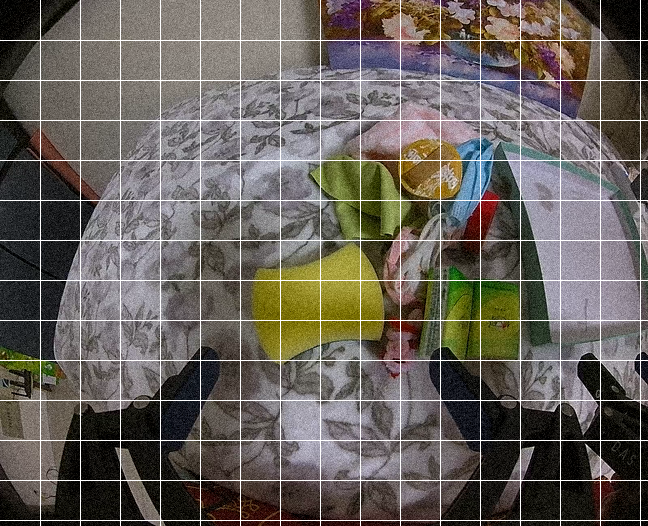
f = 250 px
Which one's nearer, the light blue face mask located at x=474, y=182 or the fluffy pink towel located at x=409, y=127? the light blue face mask
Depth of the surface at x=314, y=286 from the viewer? around 18.0 centimeters
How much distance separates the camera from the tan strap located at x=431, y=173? around 15.8 centimeters
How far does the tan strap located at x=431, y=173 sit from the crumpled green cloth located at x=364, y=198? around 6.9 centimeters
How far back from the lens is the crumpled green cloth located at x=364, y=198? around 21.2 centimeters
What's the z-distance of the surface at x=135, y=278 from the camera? around 26.1 centimeters
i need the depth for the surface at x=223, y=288 around 23.1 centimeters
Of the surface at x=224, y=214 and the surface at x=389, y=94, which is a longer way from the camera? the surface at x=389, y=94
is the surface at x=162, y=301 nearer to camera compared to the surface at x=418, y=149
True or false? false
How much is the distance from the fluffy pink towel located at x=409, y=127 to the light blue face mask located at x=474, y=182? around 7.9 centimeters
